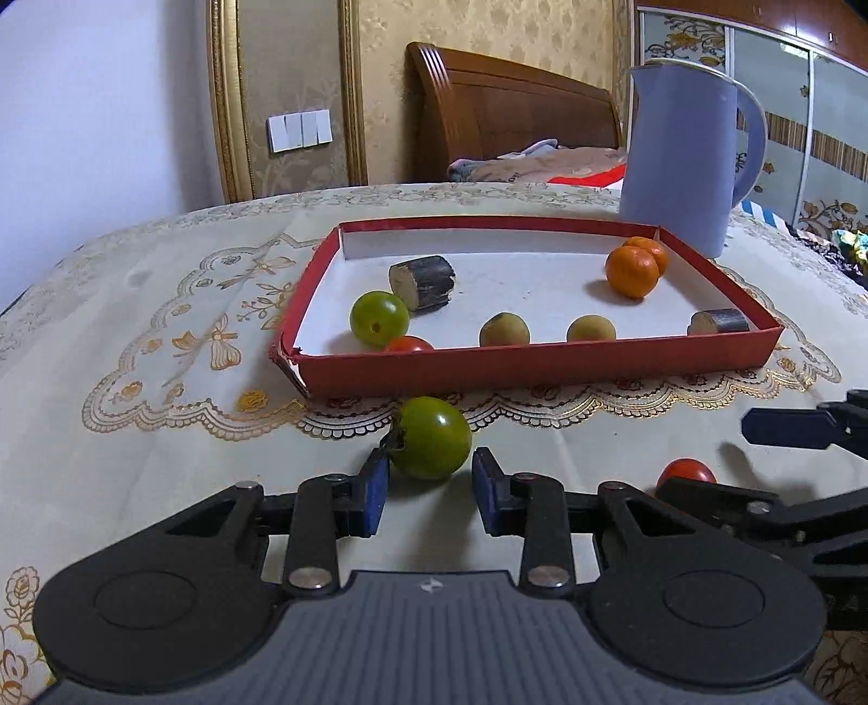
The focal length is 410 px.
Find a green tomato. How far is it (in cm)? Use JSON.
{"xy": [378, 316], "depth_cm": 22.8}
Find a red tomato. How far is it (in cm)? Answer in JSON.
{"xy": [408, 346], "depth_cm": 20.7}
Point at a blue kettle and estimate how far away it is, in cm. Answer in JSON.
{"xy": [682, 184], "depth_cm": 36.6}
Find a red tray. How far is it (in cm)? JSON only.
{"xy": [531, 268], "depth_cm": 33.5}
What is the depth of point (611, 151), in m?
1.687
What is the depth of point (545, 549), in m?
0.068
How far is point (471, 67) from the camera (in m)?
1.144
